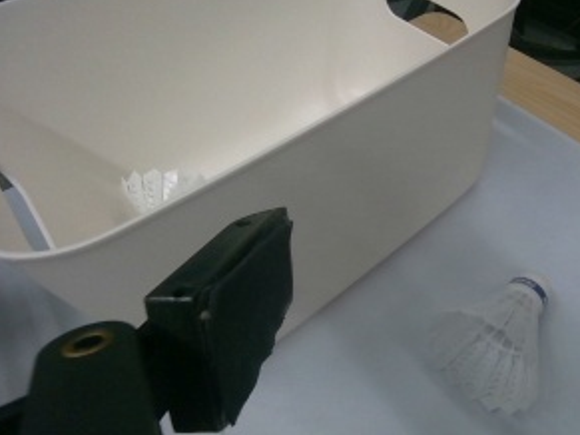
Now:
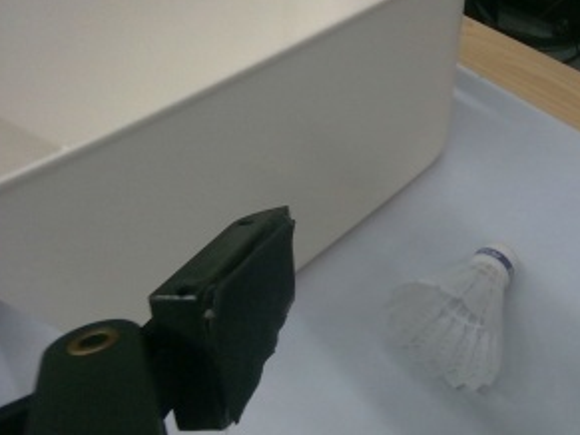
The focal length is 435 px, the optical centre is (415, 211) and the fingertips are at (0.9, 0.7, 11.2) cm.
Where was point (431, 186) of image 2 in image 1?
[466, 214]
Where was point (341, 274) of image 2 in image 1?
[379, 299]
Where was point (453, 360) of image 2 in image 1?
[488, 383]
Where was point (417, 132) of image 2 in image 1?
[457, 166]
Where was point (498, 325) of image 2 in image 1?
[534, 353]
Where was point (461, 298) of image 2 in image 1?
[502, 329]
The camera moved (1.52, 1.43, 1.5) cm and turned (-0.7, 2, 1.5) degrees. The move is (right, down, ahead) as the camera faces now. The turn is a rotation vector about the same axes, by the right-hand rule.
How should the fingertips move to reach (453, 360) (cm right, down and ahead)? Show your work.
In image 1: (488, 383)
Lens distortion: small
Without the rotation = (488, 383) rotated by (0.7, -2, -1.5) degrees = (477, 374)
Parallax in x = 477 − 453 = 24 px
Pixels from centre = 477 − 415 = 62 px
Depth = (focal length × move right − pixels from centre × move ahead) / parallax = (435 × 1.52 − 62 × 1.5) / 24 = (661.2 − 93) / 24 = 568.2 / 24 = 23.7 cm
Right of the camera = (x − centre x) × depth / focal length = (453 − 415) × 23.7 / 435 = 2.1 cm
Down from the camera = (y − centre y) × depth / focal length = (360 − 211) × 23.7 / 435 = 8.1 cm
From the fingertips = (right, down, depth) − fingertips = (2.1, 8.1, 23.7) − (0.9, 0.7, 11.2) = (1.2, 7.4, 12.5) cm
Between the fingers? no
